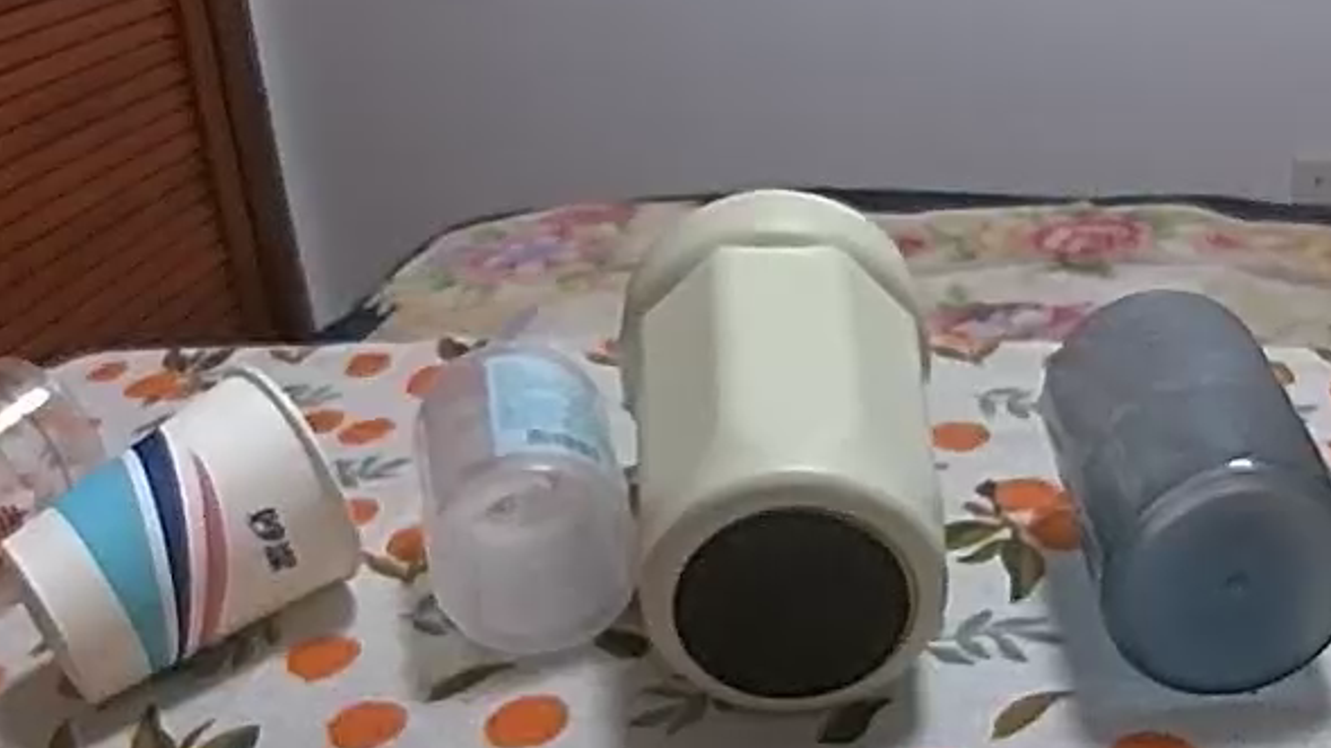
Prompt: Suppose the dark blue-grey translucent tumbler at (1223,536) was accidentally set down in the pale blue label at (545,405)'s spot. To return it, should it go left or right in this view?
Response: right

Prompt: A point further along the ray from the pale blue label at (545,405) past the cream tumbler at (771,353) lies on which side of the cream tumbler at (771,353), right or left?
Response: right

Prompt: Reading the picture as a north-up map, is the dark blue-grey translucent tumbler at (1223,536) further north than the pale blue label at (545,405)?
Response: no

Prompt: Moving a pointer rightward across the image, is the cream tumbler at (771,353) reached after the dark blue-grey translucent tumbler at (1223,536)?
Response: no

